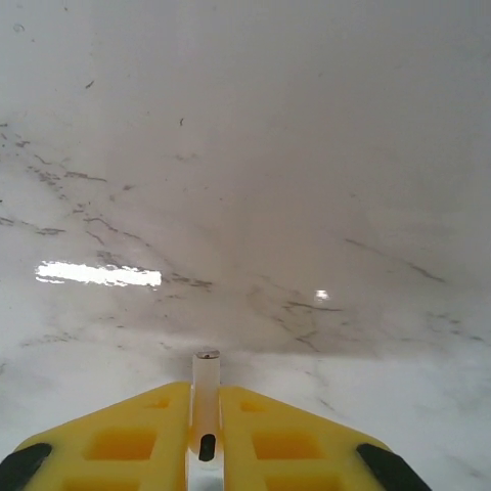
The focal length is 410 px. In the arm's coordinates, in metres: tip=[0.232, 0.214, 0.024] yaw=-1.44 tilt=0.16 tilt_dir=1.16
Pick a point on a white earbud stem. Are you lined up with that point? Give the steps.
White earbud stem: at (206, 381)
Going straight down, the gripper lands at: (209, 379)
Gap right in the picture ≈ 0.000 m
Gap up in the picture ≈ 0.000 m
Picture right, in the arm's axes = (cos(yaw), sin(yaw)) = (cos(-1.44), sin(-1.44)) = (0.130, -0.991)
Picture up, in the arm's axes = (-sin(yaw), cos(yaw)) = (0.991, 0.130)
Move = gap right × picture right + gap up × picture up = 0.000 × (0.130, -0.991) + 0.000 × (0.991, 0.130) = (0.000, 0.000) m
New position = tip + move = (0.232, 0.214) + (0.000, 0.000) = (0.232, 0.214) m
Distance to move = √(0.000² + 0.000²) = 0.000 m
Lined up (within 0.02 m)? 0.000 < 0.02, so yes
